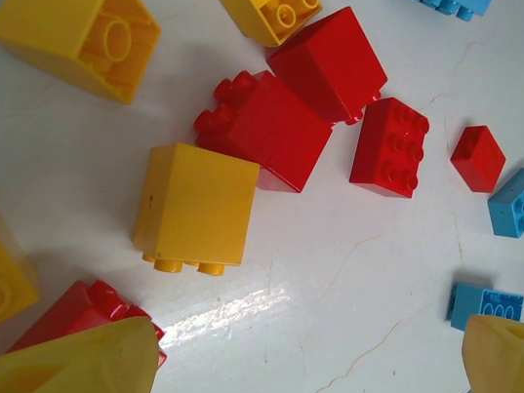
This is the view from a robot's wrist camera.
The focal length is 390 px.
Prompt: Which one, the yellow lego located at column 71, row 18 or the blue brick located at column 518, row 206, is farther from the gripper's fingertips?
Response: The blue brick.

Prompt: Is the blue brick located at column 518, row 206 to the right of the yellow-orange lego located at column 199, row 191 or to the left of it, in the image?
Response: Right.

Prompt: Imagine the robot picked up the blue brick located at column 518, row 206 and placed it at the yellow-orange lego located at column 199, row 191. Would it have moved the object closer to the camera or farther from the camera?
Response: Closer.

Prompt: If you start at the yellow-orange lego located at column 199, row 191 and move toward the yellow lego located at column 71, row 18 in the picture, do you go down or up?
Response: Up.

